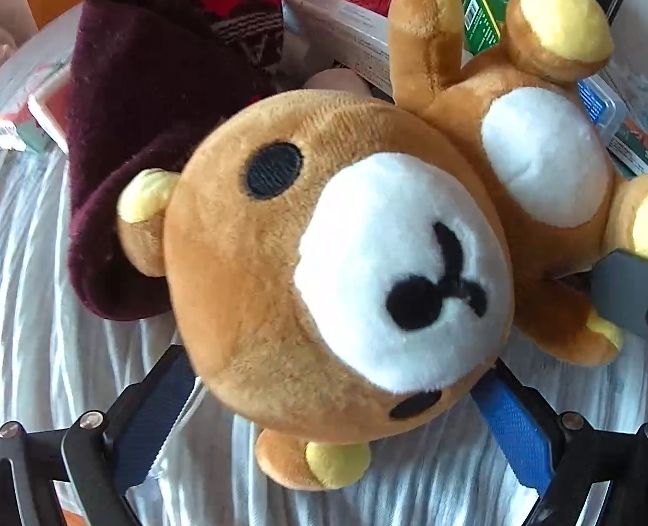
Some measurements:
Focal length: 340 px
- depth separation the spot at pixel <599, 328> to the spot at pixel <496, 13>: 97 mm
- the spot at pixel <286, 507> camera depth: 116 mm
- foreground pick, the spot at pixel <569, 69> vs the spot at pixel <174, 329>: the spot at pixel <569, 69>
- which nearer the spot at pixel <290, 192> or the spot at pixel <174, 327>: the spot at pixel <290, 192>
- direct distance the spot at pixel <599, 328>–the spot at pixel <174, 329>: 172 mm
